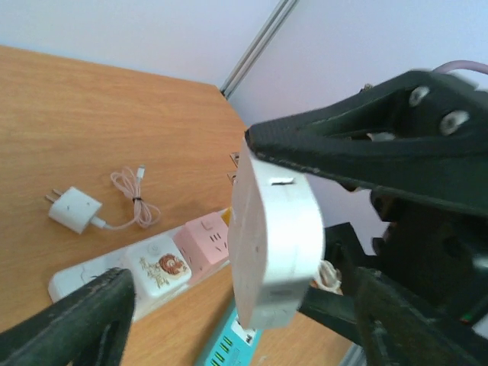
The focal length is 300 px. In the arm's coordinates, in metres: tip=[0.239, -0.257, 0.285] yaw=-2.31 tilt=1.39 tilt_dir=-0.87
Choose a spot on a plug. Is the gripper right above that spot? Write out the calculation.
Plug: at (274, 244)
Spot straight below the gripper: (243, 286)
Gap right in the picture ≈ -0.003 m
Gap up in the picture ≈ 0.001 m
Picture right, in the arm's axes = (cos(yaw), sin(yaw)) = (cos(-2.31), sin(-2.31)) = (-0.674, -0.739)
Picture up, in the arm's axes = (-sin(yaw), cos(yaw)) = (0.739, -0.674)
Move = gap right × picture right + gap up × picture up = -0.003 × (-0.674, -0.739) + 0.001 × (0.739, -0.674) = (0.003, 0.002) m
Goal = tip + move = (0.239, -0.257) + (0.003, 0.002) = (0.242, -0.255) m
Length of the move = √(0.003² + 0.002²) = 0.004 m
Lined up (within 0.02 m)? 0.004 < 0.02, so yes
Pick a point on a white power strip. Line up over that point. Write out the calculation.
White power strip: at (72, 278)
Spot straight below the gripper: (243, 286)
Gap right in the picture ≈ -0.041 m
Gap up in the picture ≈ 0.114 m
Picture right, in the arm's axes = (cos(yaw), sin(yaw)) = (cos(-2.31), sin(-2.31)) = (-0.674, -0.739)
Picture up, in the arm's axes = (-sin(yaw), cos(yaw)) = (0.739, -0.674)
Move = gap right × picture right + gap up × picture up = -0.041 × (-0.674, -0.739) + 0.114 × (0.739, -0.674) = (0.112, -0.047) m
Goal = tip + move = (0.239, -0.257) + (0.112, -0.047) = (0.351, -0.304) m
Length of the move = √(0.112² + (-0.047)²) = 0.121 m
Already lined up (within 0.02 m)? 0.121 ≥ 0.02, so no
